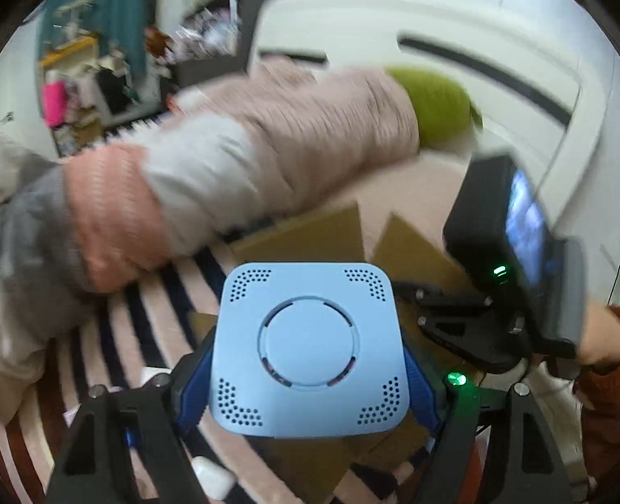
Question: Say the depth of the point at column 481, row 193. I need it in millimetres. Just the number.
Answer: 104

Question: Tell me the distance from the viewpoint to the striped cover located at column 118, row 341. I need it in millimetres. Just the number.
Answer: 269

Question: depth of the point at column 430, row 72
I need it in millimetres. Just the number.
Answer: 466

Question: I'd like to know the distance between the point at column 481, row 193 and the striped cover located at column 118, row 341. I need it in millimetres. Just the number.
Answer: 435

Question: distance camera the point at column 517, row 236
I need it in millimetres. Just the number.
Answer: 89

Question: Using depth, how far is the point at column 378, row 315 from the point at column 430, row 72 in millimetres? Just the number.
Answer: 674

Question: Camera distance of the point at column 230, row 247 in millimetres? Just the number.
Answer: 420

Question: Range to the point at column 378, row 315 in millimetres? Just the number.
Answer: 105

